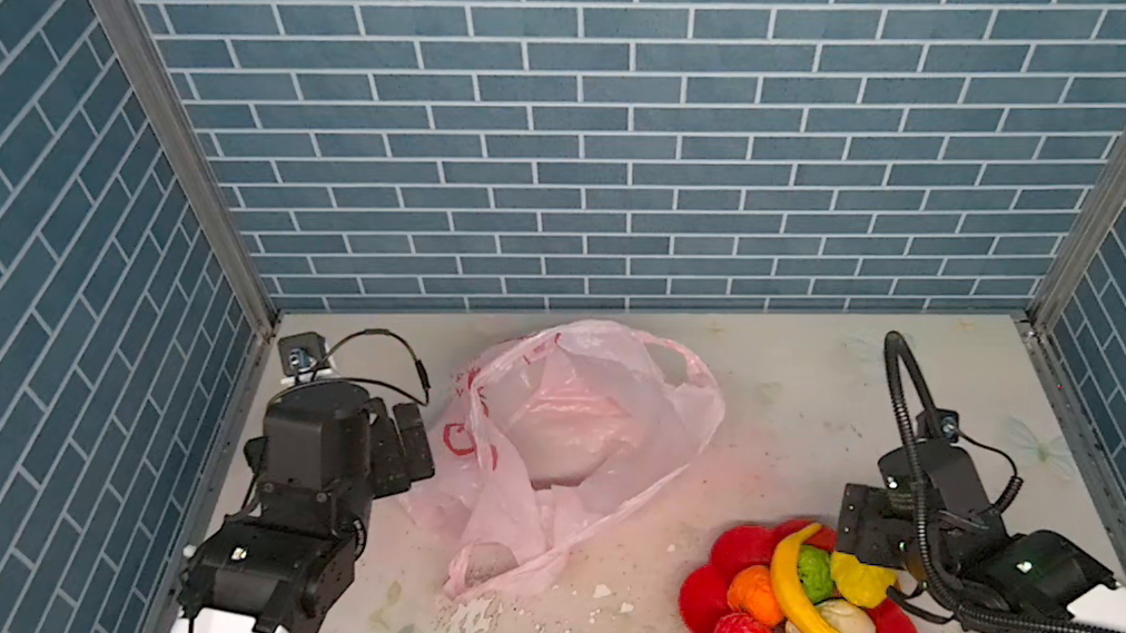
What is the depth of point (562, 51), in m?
0.949
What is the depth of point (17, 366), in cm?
76.3
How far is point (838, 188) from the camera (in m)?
1.100
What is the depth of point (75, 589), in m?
0.842
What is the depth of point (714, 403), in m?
0.914
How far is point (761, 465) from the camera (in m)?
1.076
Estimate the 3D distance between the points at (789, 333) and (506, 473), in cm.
52.7
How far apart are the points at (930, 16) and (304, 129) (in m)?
0.759
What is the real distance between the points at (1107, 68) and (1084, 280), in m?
0.321
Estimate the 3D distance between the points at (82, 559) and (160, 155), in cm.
49.1
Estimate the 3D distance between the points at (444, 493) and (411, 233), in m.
0.433
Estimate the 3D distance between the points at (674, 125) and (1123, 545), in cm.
77.1
